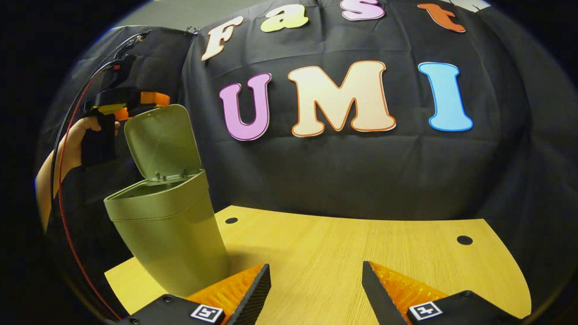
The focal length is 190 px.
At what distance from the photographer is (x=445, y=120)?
1.478 feet

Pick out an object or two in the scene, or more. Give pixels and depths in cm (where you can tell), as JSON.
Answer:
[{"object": "wooden table", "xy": [341, 248], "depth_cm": 45.4}, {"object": "red cable", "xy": [60, 201]}, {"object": "green bin", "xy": [168, 236], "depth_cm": 25.1}]

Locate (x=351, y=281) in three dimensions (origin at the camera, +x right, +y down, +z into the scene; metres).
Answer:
(0.126, 0.278, 0.315)

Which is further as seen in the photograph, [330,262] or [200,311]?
[330,262]

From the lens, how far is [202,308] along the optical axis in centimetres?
5.9

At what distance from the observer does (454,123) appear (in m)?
0.437

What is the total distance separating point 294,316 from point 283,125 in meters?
0.663

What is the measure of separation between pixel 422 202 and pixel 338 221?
0.304 meters

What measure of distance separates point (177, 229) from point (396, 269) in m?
0.462

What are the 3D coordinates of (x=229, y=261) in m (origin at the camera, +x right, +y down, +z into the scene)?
(-0.167, 0.282, 0.427)

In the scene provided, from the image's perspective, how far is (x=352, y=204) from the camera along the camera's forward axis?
25.05 inches

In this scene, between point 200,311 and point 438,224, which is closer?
point 200,311

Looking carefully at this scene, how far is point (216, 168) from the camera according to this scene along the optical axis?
0.903 m

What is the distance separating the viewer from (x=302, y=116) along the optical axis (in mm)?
673

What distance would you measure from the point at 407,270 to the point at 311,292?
0.229 metres

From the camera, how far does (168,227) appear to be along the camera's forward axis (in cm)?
25.1

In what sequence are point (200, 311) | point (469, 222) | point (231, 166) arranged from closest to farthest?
point (200, 311) < point (469, 222) < point (231, 166)

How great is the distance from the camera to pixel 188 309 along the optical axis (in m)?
0.056
